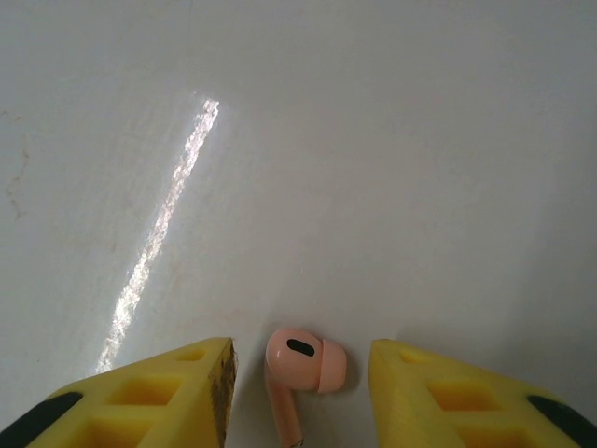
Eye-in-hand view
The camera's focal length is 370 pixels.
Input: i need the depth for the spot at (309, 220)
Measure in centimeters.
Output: around 10.7 centimeters
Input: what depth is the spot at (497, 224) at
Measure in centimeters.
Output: around 10.0 centimeters
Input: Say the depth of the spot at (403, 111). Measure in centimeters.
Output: around 10.6 centimeters
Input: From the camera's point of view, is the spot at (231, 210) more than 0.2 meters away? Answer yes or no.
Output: no
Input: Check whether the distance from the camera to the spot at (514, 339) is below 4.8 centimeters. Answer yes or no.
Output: no
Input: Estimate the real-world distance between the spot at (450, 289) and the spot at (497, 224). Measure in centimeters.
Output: around 2.2 centimeters
